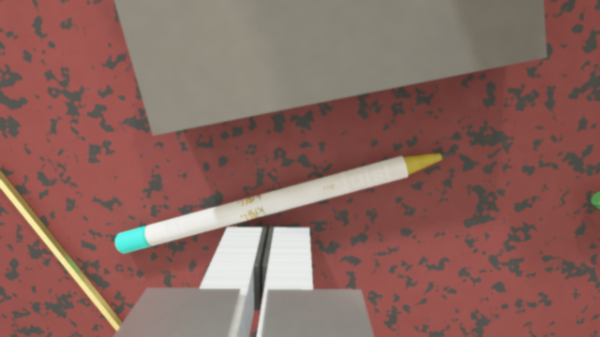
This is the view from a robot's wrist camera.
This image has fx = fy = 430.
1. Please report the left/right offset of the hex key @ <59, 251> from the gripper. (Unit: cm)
7.4 centimetres left.
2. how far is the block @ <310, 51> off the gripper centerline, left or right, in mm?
Just about 13 millimetres right.
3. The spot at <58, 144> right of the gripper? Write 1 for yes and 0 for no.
0
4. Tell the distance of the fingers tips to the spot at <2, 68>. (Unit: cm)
10.4 centimetres away.
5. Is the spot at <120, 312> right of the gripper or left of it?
Easy: left.
